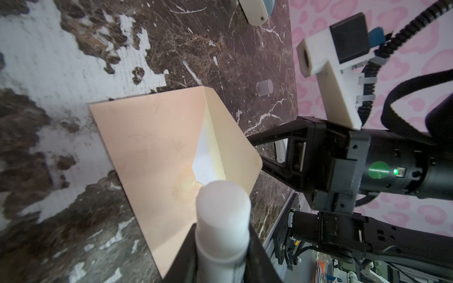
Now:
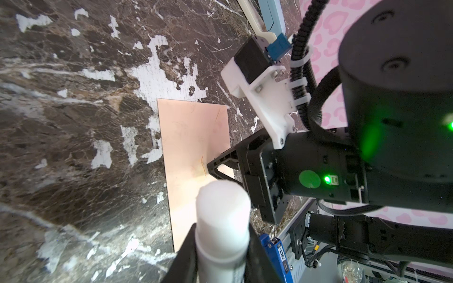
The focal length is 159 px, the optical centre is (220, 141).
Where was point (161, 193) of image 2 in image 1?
[80, 265]
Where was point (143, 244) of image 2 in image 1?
out of view
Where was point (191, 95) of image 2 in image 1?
[137, 82]
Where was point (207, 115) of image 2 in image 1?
[168, 115]
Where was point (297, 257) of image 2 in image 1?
[281, 262]
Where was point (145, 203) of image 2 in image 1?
out of view
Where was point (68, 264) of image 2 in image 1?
out of view
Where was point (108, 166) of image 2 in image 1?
out of view
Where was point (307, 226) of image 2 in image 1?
[290, 226]
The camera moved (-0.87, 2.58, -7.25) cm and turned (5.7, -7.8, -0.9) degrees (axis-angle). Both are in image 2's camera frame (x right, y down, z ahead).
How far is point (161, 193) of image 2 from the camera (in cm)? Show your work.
In image 1: (80, 265)
Lens distortion: small, but non-square pixels can throw off triangulation
Estimated depth ≈ 17.1 cm
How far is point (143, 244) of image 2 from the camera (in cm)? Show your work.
In image 1: out of view, so can't triangulate
Estimated depth ≈ 15.4 cm
